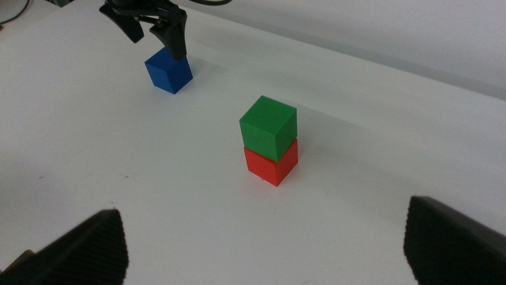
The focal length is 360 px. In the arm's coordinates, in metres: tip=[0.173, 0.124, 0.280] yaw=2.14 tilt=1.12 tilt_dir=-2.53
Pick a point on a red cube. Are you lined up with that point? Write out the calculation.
Red cube: at (269, 165)
Spot straight below the gripper: below the image
Offset right in the image ≈ -0.005 m
Offset up in the image ≈ 0.231 m
Image right, in the arm's axes = (cos(yaw), sin(yaw)) = (cos(2.14), sin(2.14)) = (-0.539, 0.842)
Image up, in the arm's axes = (-sin(yaw), cos(yaw)) = (-0.842, -0.539)
Move = offset right × image right + offset up × image up = -0.005 × (-0.539, 0.842) + 0.231 × (-0.842, -0.539) = (-0.192, -0.129) m
Target = tip + move = (0.173, 0.124) + (-0.192, -0.129) = (-0.019, -0.005) m
Length of the move = √((-0.192)² + (-0.129)²) = 0.231 m
Lined up (within 0.02 m)? 0.231 ≥ 0.02, so no
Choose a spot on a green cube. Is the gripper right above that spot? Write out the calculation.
Green cube: at (269, 126)
Spot straight below the gripper: below the image
Offset right in the image ≈ -0.002 m
Offset up in the image ≈ 0.235 m
Image right, in the arm's axes = (cos(yaw), sin(yaw)) = (cos(2.14), sin(2.14)) = (-0.539, 0.842)
Image up, in the arm's axes = (-sin(yaw), cos(yaw)) = (-0.842, -0.539)
Move = offset right × image right + offset up × image up = -0.002 × (-0.539, 0.842) + 0.235 × (-0.842, -0.539) = (-0.197, -0.128) m
Target = tip + move = (0.173, 0.124) + (-0.197, -0.128) = (-0.024, -0.004) m
Length of the move = √((-0.197)² + (-0.128)²) = 0.235 m
Lined up (within 0.02 m)? 0.235 ≥ 0.02, so no
